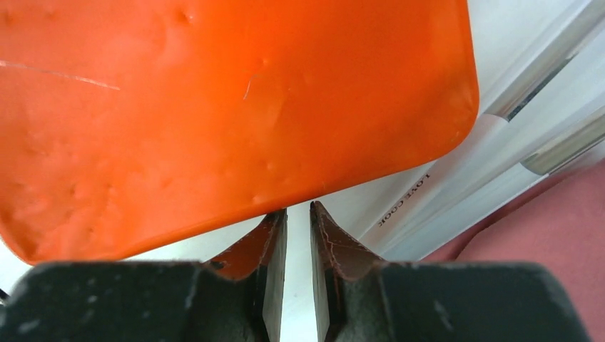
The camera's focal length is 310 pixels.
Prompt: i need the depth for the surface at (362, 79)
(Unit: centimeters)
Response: 10.8 cm

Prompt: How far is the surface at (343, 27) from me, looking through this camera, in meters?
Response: 0.103 m

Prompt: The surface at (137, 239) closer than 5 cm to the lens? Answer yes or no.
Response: no

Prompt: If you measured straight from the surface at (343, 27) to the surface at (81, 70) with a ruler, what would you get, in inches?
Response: 3.5 in

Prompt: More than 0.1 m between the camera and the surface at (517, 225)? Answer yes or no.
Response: yes

